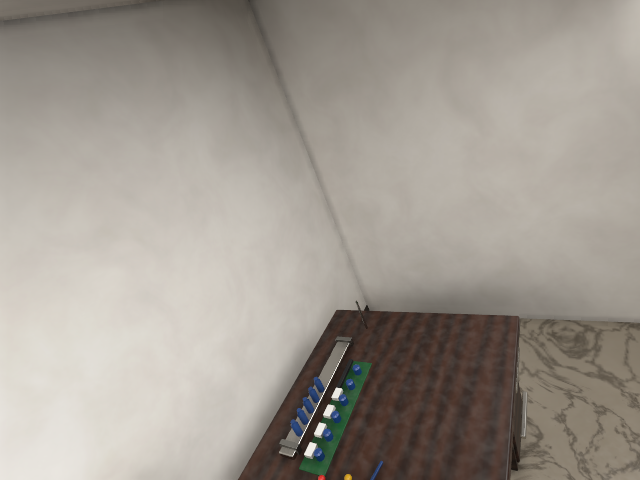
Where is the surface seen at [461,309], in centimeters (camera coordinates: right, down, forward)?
(107.6, 52.8, 289.4)

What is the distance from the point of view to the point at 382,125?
2.363 meters

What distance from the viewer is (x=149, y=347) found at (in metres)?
1.607

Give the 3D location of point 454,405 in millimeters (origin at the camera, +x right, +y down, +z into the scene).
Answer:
(529, 651, 1498)

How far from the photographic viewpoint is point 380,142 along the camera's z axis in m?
2.431

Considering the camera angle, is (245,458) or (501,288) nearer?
(245,458)

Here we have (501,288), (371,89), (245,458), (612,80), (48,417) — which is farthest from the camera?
(501,288)

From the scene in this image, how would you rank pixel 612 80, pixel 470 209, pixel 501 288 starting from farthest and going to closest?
pixel 501 288, pixel 470 209, pixel 612 80

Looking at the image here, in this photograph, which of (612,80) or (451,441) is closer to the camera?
(451,441)

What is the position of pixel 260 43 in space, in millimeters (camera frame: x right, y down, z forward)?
(-369, -1219, 2361)

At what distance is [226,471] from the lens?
6.245 ft

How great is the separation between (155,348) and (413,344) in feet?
3.864

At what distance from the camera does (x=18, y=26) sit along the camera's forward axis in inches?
50.90

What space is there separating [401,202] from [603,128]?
3.773ft

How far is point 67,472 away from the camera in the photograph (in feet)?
4.335

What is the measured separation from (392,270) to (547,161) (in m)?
1.307

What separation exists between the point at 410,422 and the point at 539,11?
1.899 metres

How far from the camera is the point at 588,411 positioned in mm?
2020

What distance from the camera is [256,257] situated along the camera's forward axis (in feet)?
7.202

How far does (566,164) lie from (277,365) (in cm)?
197.2

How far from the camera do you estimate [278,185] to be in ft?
7.911

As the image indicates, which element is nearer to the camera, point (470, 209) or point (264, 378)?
point (264, 378)

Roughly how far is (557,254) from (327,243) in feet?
4.905
